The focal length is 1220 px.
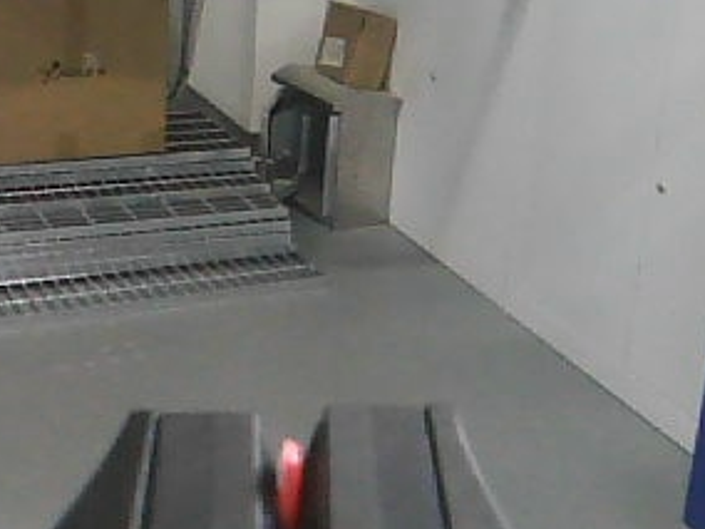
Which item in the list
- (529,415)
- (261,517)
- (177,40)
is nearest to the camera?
(261,517)

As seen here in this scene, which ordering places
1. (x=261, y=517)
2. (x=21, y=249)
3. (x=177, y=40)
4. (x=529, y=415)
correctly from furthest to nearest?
(x=177, y=40), (x=21, y=249), (x=529, y=415), (x=261, y=517)

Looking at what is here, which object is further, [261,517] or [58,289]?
[58,289]

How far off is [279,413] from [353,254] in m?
0.862

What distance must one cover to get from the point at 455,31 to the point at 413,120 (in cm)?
31.3

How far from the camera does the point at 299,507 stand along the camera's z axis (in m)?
0.102

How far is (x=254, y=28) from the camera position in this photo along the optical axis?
3.508 meters

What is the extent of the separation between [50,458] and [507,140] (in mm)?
1254

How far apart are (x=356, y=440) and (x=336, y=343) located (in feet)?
8.149

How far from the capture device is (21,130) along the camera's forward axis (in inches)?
109.95

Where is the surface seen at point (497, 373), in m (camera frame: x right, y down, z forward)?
(0.295, 0.221, 2.542)

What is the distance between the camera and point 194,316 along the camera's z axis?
8.696 feet

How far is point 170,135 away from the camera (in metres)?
3.123

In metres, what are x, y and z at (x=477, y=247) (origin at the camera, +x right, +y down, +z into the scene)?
(0.297, -0.043, 2.937)

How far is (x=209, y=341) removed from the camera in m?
2.553

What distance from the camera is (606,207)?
2464 millimetres

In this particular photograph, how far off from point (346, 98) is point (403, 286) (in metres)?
0.537

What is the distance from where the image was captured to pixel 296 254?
2.978 metres

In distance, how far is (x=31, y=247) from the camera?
266.7cm

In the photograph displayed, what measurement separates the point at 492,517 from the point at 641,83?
2305mm

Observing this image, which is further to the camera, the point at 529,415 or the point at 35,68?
the point at 35,68

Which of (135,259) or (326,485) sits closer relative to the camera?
(326,485)

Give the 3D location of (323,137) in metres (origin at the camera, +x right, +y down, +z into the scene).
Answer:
(-0.074, -0.332, 3.196)
